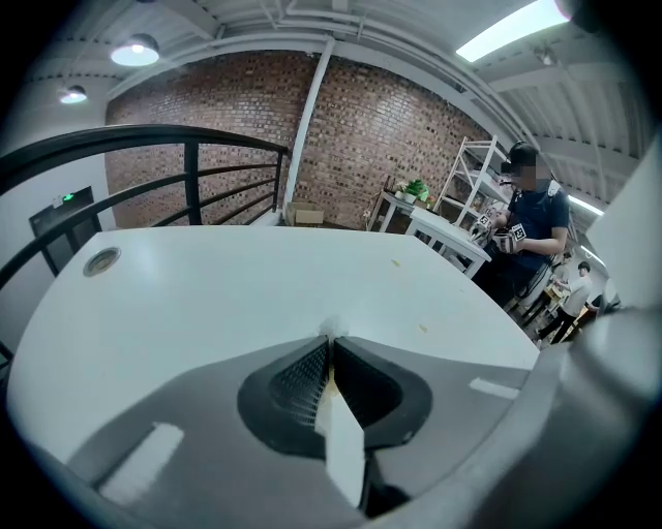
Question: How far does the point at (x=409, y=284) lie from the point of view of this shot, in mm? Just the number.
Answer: 238

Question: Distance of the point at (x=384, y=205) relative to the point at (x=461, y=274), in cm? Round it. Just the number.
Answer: 201

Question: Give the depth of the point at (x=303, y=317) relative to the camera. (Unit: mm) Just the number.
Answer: 144

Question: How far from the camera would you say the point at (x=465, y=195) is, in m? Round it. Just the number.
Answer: 1.97

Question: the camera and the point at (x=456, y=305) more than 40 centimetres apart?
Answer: no

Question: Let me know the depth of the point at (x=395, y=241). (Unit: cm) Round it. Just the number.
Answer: 39

